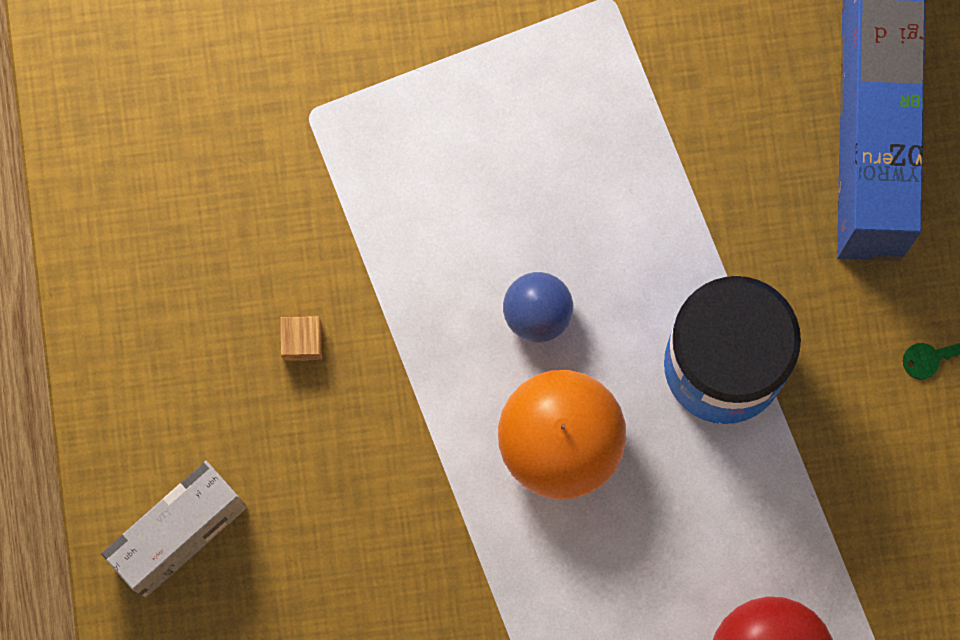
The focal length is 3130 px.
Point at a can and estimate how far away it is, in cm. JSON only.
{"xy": [731, 349], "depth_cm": 179.7}
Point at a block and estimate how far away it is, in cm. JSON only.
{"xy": [301, 338], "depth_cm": 188.9}
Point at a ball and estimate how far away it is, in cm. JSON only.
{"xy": [538, 307], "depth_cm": 187.1}
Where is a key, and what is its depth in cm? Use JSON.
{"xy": [927, 359], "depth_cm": 190.4}
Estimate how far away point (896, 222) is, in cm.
181.9
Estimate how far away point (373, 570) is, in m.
1.890
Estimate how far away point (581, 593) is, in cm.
188.7
